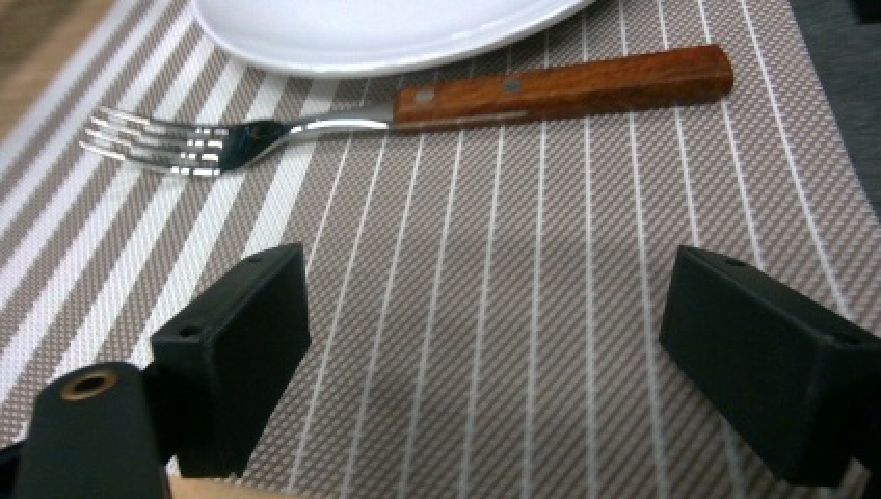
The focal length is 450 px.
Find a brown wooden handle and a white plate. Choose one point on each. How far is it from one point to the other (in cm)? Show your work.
Brown wooden handle: at (678, 77), depth ≈ 12.7 cm
White plate: at (318, 38), depth ≈ 17.7 cm
Gap across the image ≈ 12.0 cm
Depth gap = 17.7 − 12.7 = 5.0 cm
Straight-line distance = √(gap across the image² + depth gap²) = √(12.0² + 5.0²) = 13.0 cm
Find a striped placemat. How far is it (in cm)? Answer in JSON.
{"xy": [487, 385], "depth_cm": 10.3}
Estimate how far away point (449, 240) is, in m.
0.124
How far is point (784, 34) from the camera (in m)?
0.138
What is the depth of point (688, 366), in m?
0.088
